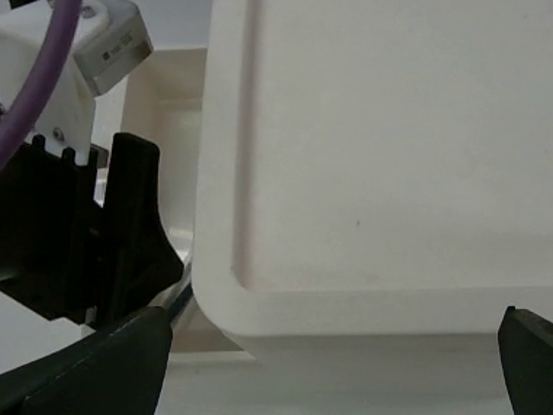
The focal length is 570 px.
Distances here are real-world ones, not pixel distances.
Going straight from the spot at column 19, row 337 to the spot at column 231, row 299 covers 333mm.
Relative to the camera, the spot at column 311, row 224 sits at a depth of 209mm.
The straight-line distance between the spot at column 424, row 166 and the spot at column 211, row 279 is 89mm.
